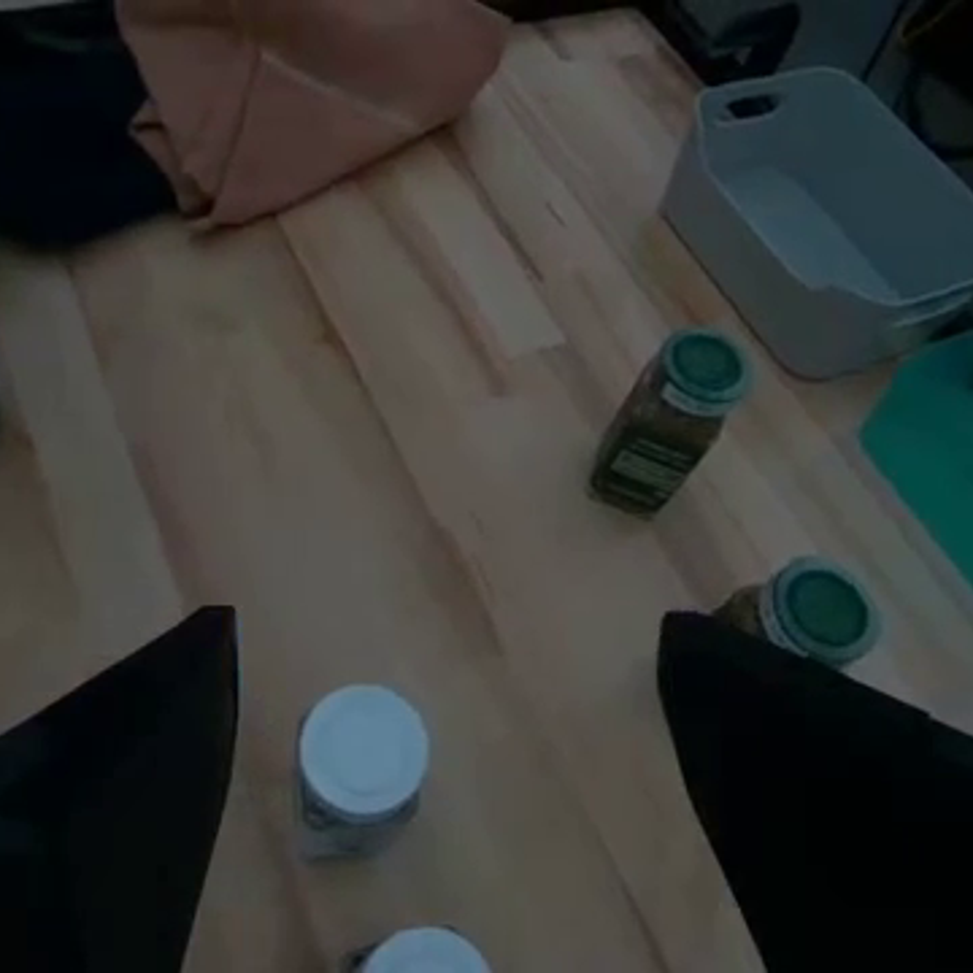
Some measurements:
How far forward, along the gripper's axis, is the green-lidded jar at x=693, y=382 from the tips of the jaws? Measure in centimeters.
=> 30.2 centimeters.
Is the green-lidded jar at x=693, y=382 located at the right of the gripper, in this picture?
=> Yes.
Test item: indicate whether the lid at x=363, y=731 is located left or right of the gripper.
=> Left.
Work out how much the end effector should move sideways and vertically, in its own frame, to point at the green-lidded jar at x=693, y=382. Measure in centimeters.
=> Right by 13.3 centimeters and down by 4.0 centimeters.
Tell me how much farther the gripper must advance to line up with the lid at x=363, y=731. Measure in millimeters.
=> 162 millimeters.
